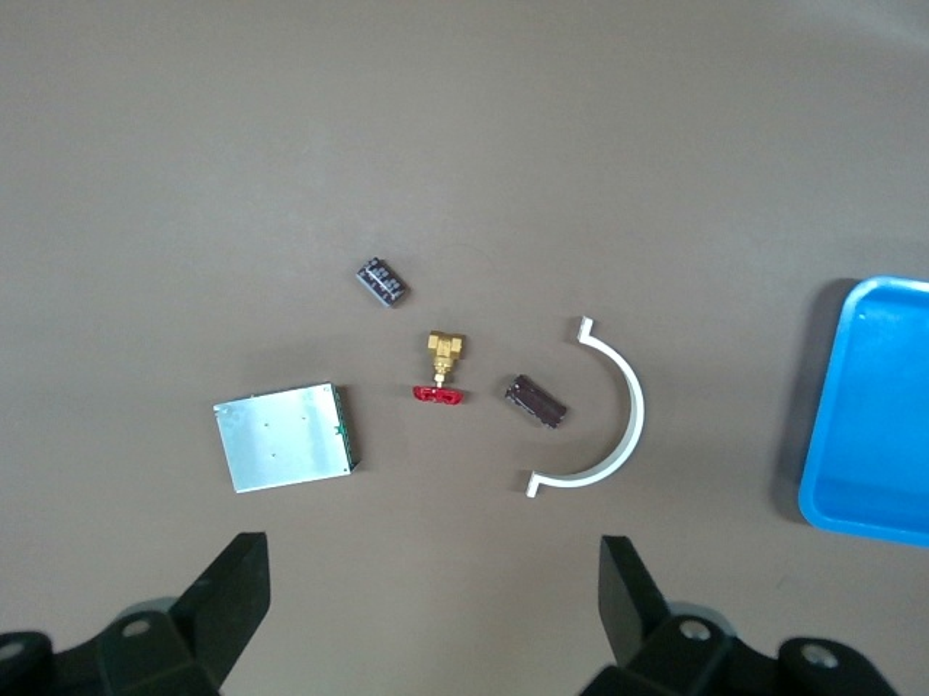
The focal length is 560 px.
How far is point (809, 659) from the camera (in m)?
0.094
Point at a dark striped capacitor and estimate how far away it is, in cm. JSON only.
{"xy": [375, 274], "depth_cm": 57.5}
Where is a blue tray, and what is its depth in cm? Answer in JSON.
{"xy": [865, 474], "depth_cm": 59.3}
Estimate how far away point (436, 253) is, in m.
0.595
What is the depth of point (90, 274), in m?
0.617
